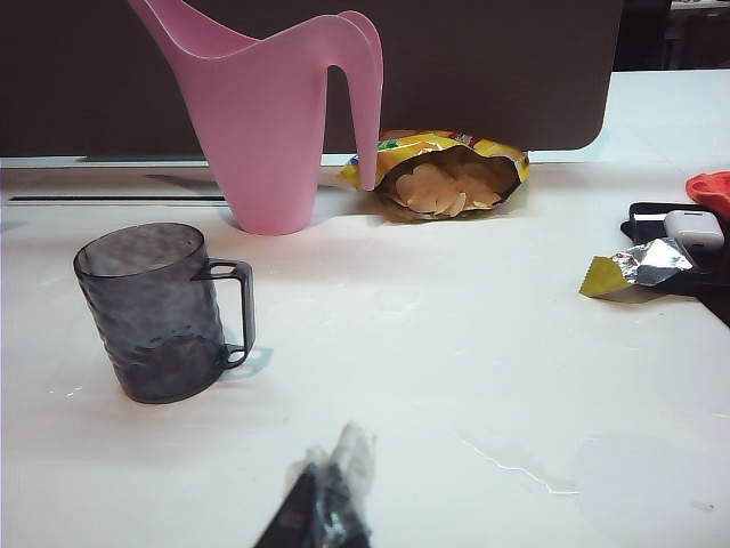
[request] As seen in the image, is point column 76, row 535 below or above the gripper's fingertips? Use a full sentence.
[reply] Point column 76, row 535 appears below the gripper's fingertips in the image.
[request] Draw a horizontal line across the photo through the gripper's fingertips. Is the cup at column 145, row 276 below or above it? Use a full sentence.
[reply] The cup at column 145, row 276 appears above the gripper's fingertips in the photo.
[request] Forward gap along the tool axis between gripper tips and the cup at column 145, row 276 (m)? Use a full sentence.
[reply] Along the gripper's pointing direction, the cup at column 145, row 276 lies ahead of the fingertips by 0.187 m.
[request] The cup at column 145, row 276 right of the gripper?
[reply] no
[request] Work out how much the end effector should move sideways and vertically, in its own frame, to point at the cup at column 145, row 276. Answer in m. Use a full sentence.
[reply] To center the cup at column 145, row 276 on the tool axis, the gripper moves 0.124 m to the left and 0.076 m down.
